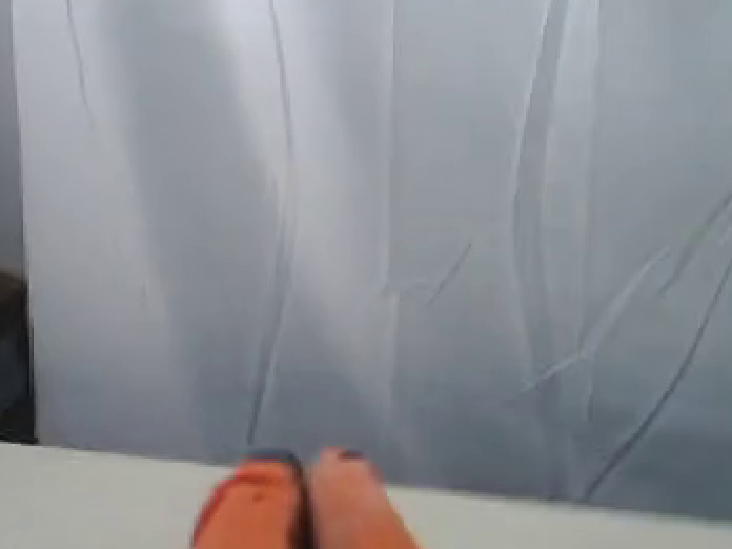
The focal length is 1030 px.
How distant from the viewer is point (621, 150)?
2.538 feet

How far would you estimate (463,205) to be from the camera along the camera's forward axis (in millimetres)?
800

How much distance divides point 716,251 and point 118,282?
46.3 centimetres

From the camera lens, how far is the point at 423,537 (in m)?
0.683

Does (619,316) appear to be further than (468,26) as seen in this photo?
Yes

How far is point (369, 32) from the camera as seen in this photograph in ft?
2.488

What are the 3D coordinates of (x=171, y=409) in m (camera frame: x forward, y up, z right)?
(0.867, -0.114, -0.164)

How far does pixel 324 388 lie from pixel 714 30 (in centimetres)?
40.1

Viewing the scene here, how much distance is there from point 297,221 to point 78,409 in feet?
0.825

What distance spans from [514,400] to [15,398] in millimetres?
499

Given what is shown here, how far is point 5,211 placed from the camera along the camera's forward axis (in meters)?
0.980

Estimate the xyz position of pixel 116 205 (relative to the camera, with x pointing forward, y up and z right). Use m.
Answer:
(0.813, 0.055, -0.199)

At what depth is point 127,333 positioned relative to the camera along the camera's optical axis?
84.7cm

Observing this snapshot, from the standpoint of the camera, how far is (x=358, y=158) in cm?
79.4

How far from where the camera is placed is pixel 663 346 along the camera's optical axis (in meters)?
0.820

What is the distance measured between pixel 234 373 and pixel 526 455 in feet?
0.818

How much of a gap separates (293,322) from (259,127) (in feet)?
0.536

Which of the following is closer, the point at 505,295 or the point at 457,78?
the point at 457,78

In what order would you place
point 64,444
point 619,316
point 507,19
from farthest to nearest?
1. point 64,444
2. point 619,316
3. point 507,19

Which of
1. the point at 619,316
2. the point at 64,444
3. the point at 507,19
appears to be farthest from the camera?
the point at 64,444

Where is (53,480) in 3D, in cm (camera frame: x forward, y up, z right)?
(71.3, -14.3, -21.7)

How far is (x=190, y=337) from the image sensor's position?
848 mm
